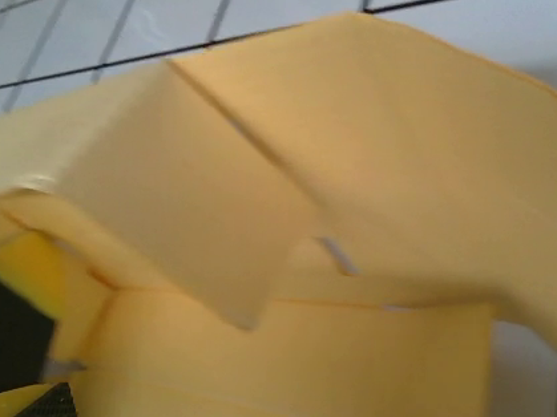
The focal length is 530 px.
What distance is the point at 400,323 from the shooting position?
0.17 m

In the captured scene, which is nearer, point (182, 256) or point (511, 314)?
point (182, 256)

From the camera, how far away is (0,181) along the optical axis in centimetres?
10.5

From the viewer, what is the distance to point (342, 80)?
9.5 centimetres

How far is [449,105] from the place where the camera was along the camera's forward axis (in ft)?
0.30

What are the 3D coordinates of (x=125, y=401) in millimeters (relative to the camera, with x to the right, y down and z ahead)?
(-63, 81, 220)

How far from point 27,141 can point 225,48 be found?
5.0cm

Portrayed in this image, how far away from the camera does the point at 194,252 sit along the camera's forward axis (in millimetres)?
105

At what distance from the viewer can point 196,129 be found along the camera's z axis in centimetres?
10.7

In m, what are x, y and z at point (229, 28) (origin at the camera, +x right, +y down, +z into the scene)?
(-0.028, -0.104, 0.307)

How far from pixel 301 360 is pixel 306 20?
0.18 m

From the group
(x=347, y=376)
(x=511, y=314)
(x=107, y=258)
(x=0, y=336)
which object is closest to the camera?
(x=511, y=314)

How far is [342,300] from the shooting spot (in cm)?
18.1

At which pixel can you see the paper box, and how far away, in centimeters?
[322,198], 12.7 centimeters

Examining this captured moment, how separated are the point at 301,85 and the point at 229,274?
0.04 meters

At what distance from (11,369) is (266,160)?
13.8 cm

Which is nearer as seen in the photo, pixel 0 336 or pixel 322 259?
pixel 322 259

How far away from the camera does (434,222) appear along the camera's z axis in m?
0.12
